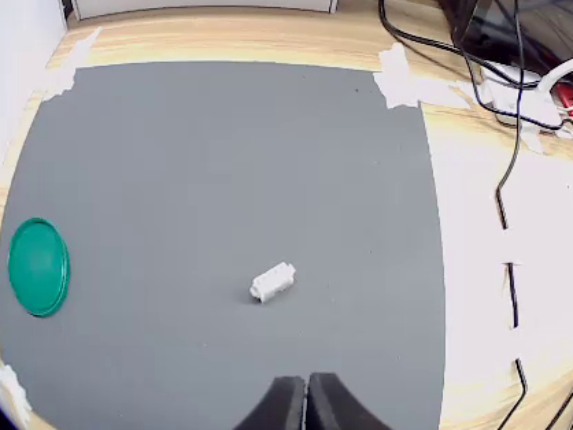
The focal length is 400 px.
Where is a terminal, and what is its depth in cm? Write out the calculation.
Pixel: (272, 280)
Edge pixels: (251, 295), (294, 269)
Size in pixels = sqrt((294 - 251)**2 + (295 - 269)**2) = 50 px
True size ~ 3.1 cm
Depth = focal length * true size / size in pixels = 400 * 3.1 / 50 = 24.8 cm
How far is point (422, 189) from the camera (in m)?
0.29
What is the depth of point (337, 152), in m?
0.30
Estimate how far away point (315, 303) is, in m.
0.24
